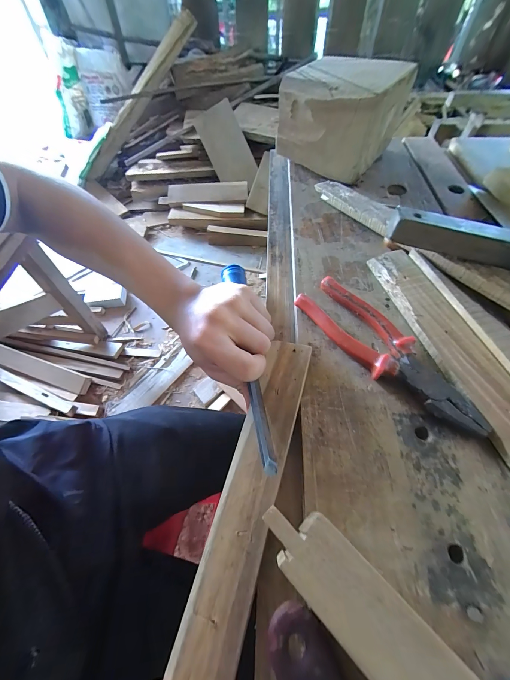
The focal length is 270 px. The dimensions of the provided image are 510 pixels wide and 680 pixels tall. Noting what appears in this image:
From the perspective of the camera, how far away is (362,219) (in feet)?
1.120

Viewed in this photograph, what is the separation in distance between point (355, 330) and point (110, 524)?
37.0 cm

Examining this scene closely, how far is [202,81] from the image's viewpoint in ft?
6.325

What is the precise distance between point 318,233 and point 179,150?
210.3cm

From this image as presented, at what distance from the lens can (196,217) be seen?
1.698 metres

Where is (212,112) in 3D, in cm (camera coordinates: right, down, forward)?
(-26.9, -143.0, 169.8)

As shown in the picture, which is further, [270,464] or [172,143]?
[172,143]

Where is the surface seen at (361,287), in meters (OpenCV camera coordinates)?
(0.115, -0.057, 0.292)

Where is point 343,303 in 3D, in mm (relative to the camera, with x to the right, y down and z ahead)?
(88, -36, 270)

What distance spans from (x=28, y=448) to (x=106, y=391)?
36.15 inches

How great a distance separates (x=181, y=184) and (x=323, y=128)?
1659mm

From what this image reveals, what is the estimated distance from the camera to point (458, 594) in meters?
0.158

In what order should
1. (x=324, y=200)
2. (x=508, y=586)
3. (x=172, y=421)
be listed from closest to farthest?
(x=508, y=586) < (x=324, y=200) < (x=172, y=421)

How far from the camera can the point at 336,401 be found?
0.734 ft

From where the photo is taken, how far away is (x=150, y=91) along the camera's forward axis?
65.87 inches

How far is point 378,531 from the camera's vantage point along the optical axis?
0.575ft

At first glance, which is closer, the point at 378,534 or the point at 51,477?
the point at 378,534

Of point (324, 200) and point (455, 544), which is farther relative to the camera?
point (324, 200)

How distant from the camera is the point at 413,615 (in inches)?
5.07

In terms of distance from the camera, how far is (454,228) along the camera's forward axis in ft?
0.819

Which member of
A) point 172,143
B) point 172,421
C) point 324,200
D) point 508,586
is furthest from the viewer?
point 172,143

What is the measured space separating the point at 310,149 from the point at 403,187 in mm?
149

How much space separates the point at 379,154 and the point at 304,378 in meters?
0.416
